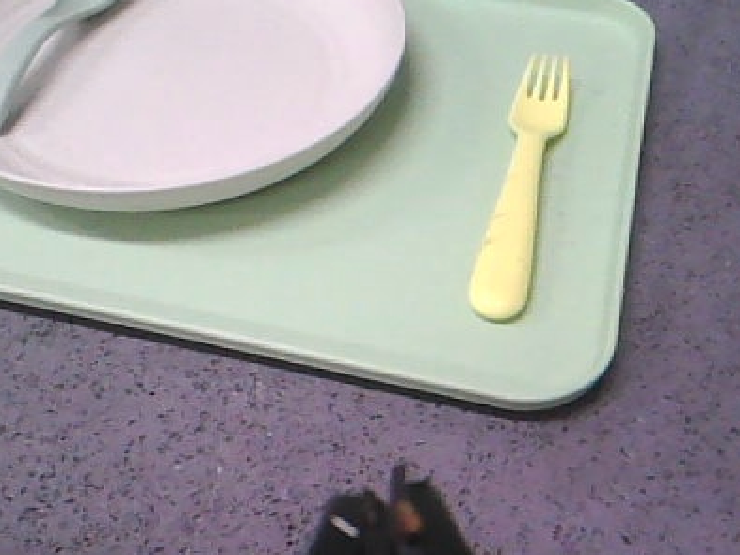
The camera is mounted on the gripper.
closer one? the spot at pixel (80, 405) / the spot at pixel (317, 23)
Answer in JSON.
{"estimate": "spot at pixel (80, 405)"}
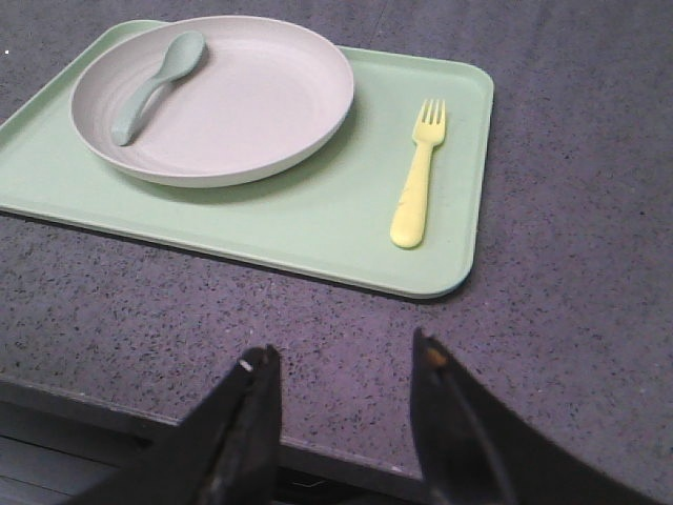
closer one? the spot at pixel (578, 172) / the spot at pixel (232, 41)
Answer in JSON.
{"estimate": "spot at pixel (578, 172)"}
